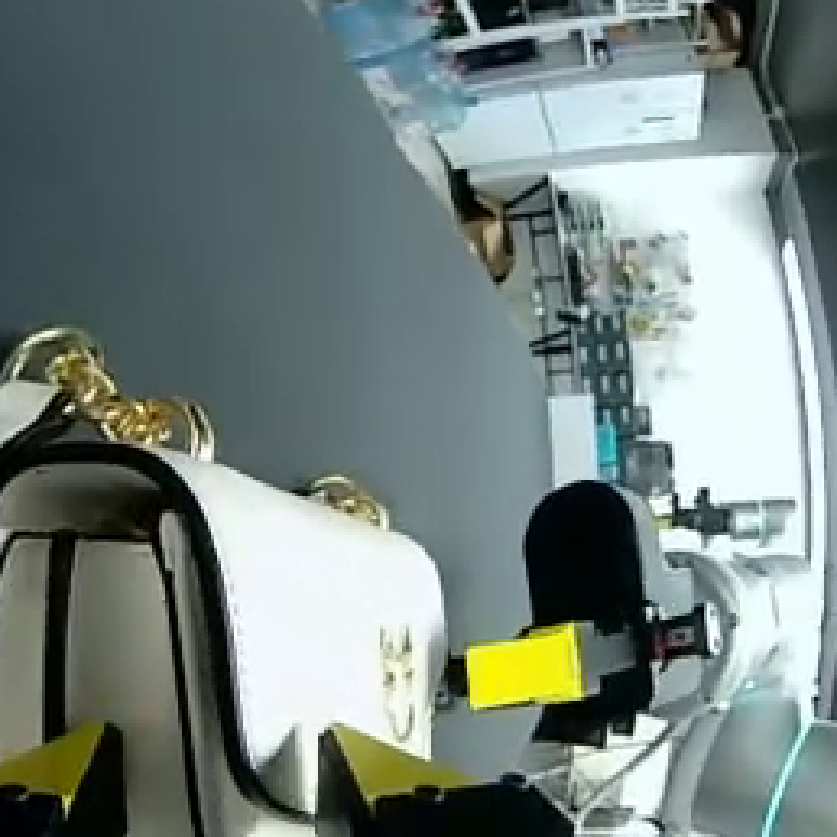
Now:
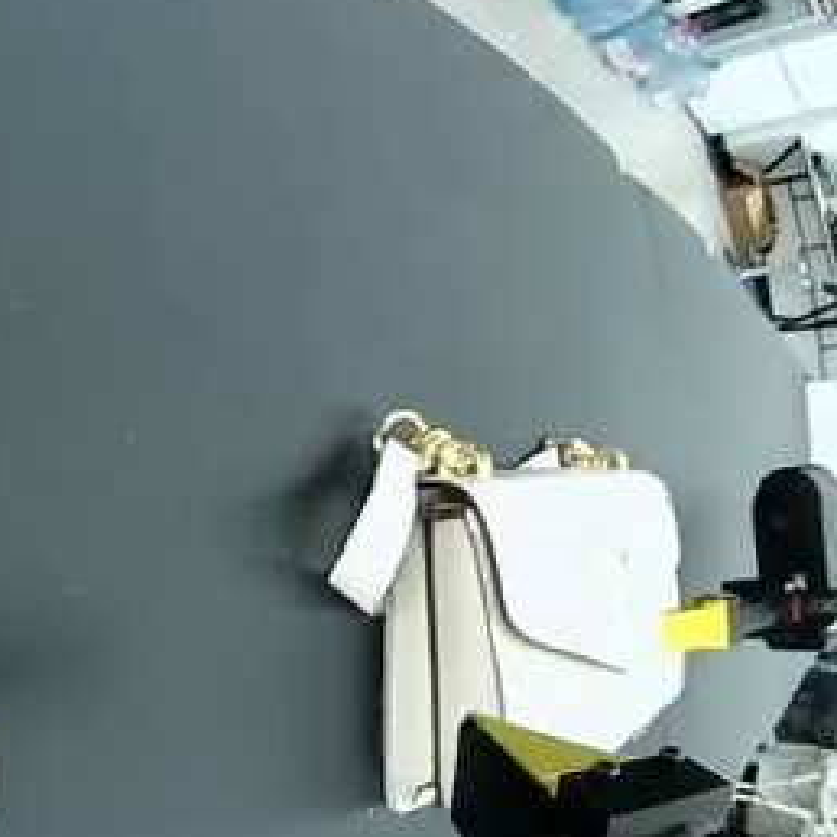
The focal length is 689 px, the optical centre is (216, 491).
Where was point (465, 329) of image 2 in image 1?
[217, 269]
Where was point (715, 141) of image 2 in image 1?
[459, 174]
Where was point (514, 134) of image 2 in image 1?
[291, 72]
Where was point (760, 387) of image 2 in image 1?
[513, 396]
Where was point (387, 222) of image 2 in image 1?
[128, 115]
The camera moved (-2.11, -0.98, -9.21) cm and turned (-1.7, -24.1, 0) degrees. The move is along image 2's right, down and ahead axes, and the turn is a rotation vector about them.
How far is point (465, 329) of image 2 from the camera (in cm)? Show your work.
Match in image 1: (217, 269)
Lens distortion: too large to triangulate
Depth by eye ≈ 31.2 cm
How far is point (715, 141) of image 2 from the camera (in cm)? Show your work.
Match in image 1: (459, 174)
Lens distortion: too large to triangulate
Depth by eye ≈ 336.8 cm
